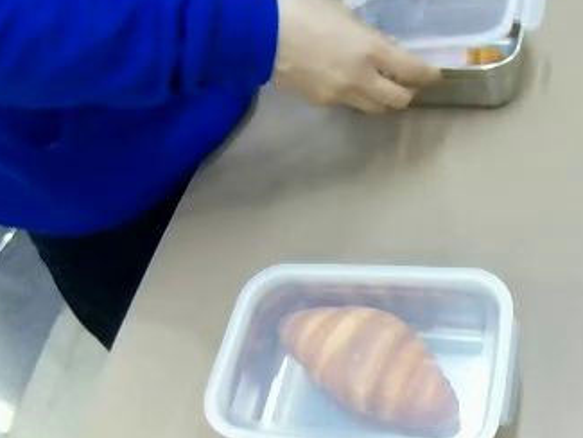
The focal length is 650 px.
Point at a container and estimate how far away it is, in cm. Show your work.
Position in the image: (264, 404)
Endpoints: (215, 365), (514, 377)
Apparent size = √((514 − 215)² + (377 − 365)²) = 299 px
Actual size ≈ 19.4 cm
Distance from the camera = focal length × actual size ÷ apparent size = 650 × 19.4 ÷ 299 = 42.2 cm
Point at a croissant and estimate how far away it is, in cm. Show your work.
Position in the image: (356, 350)
Endpoints: (310, 309), (451, 432)
Apparent size = √((451 − 310)² + (432 − 309)²) = 187 px
Actual size ≈ 12.9 cm
Distance from the camera = focal length × actual size ÷ apparent size = 650 × 12.9 ÷ 187 = 44.8 cm
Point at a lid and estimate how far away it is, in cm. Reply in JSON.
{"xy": [467, 4], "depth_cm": 60.8}
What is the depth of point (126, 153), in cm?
56.9
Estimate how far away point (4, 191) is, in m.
0.547
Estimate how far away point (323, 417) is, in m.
0.451
